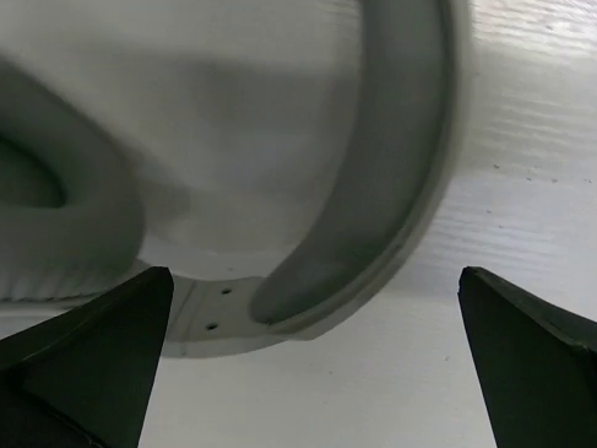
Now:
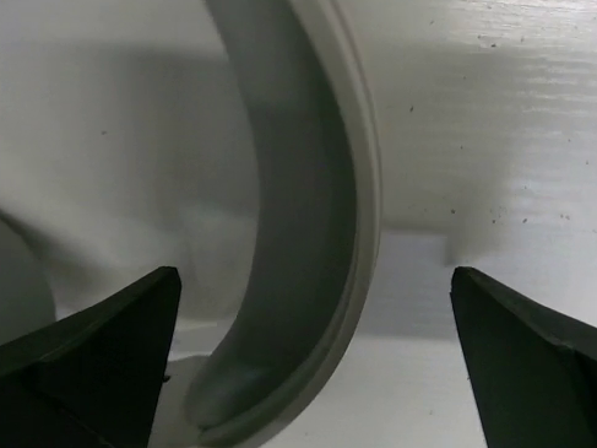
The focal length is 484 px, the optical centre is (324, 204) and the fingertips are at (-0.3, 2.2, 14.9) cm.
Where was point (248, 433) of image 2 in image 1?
[316, 319]
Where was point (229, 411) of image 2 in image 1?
[299, 308]
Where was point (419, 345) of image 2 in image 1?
[433, 304]
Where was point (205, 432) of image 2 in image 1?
[272, 325]
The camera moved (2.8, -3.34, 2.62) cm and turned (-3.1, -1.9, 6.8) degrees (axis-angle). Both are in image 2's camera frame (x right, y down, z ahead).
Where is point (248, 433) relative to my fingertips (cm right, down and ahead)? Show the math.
Same point in image 1: (316, 319)
Lens distortion: small
With the camera's turn undone = (316, 319) rotated by (3.1, 1.9, -6.8) degrees = (344, 291)
Disparity in y = 291 - 433 = -142 px
Pixels from centre = 291 - 204 = 87 px
Depth = (focal length * move down - pixels from centre * move ahead) / disparity = (484 * (-3.34) - 87 * 2.62) / (-142) = (-1616.56 - 227.94) / (-142) = -1844.5 / (-142) = 13.0 cm
Right of the camera = (x - centre x) * depth / focal length = (248 - 324) * 13.0 / 484 = -2.0 cm
Down from the camera = (y - centre y) * depth / focal length = (433 - 204) * 13.0 / 484 = 6.2 cm
From the fingertips = (right, down, depth) - fingertips = (-2.0, 6.2, 13.0) - (-0.3, 2.2, 14.9) = (-1.7, 4.0, -1.9) cm
Would the fingertips close on that exact spot? maybe
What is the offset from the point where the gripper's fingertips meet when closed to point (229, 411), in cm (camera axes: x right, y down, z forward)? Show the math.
Same point in image 1: (299, 308)
Lens distortion: small
With the camera's turn undone = (299, 308) rotated by (3.1, 1.9, -6.8) degrees = (326, 282)
Disparity in y = 282 - 411 = -129 px
Pixels from centre = 282 - 204 = 78 px
Depth = (focal length * move down - pixels from centre * move ahead) / disparity = (484 * (-3.34) - 78 * 2.62) / (-129) = (-1616.56 - 204.36) / (-129) = -1820.92 / (-129) = 14.1 cm
Right of the camera = (x - centre x) * depth / focal length = (229 - 324) * 14.1 / 484 = -2.8 cm
Down from the camera = (y - centre y) * depth / focal length = (411 - 204) * 14.1 / 484 = 6.0 cm
From the fingertips = (right, down, depth) - fingertips = (-2.8, 6.0, 14.1) - (-0.3, 2.2, 14.9) = (-2.5, 3.8, -0.8) cm
Would the fingertips close on that exact spot? no
